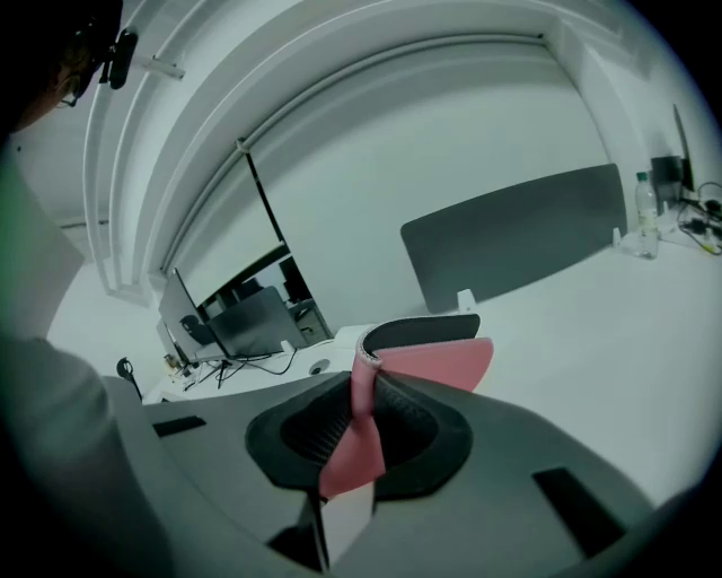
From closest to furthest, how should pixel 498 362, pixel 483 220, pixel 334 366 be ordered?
pixel 498 362 < pixel 483 220 < pixel 334 366

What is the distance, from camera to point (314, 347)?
1.833 ft

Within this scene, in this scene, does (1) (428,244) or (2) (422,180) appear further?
(2) (422,180)

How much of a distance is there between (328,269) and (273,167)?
563mm

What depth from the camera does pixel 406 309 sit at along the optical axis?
28.58 inches

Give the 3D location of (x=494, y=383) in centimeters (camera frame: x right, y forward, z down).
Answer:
(19.5, 19.7, 14.3)

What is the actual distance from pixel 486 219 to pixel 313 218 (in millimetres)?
637

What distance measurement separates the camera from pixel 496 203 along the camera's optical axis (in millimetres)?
297

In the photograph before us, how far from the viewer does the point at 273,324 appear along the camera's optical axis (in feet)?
1.829

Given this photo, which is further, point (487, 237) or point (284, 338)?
point (284, 338)

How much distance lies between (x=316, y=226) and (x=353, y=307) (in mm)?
401

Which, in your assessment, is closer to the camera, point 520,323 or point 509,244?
point 520,323

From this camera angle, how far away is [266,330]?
57.7 cm

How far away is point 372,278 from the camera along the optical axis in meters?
0.716

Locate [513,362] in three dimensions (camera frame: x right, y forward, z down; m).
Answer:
(0.239, 0.206, 0.121)

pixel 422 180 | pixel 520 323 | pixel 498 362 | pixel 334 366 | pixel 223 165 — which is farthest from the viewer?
pixel 223 165

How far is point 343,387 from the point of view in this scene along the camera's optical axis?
0.094 m

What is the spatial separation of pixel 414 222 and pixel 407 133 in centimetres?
46.5

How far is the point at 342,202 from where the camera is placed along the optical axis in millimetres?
644

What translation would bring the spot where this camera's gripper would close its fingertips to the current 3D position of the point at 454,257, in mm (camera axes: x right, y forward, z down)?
(214, 254, -120)

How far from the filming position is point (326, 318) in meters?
0.841

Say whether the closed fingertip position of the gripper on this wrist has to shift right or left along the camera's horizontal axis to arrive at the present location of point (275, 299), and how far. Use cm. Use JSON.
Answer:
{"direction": "left", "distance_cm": 27.8}

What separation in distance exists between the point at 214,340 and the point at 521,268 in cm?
95.2

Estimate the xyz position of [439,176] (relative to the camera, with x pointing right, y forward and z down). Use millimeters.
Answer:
(278, 533, -408)

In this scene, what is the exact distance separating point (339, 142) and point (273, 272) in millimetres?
734

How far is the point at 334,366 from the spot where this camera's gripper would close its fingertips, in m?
0.354

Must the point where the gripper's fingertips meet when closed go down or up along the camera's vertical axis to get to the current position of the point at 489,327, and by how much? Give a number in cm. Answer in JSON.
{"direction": "down", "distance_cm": 3.2}
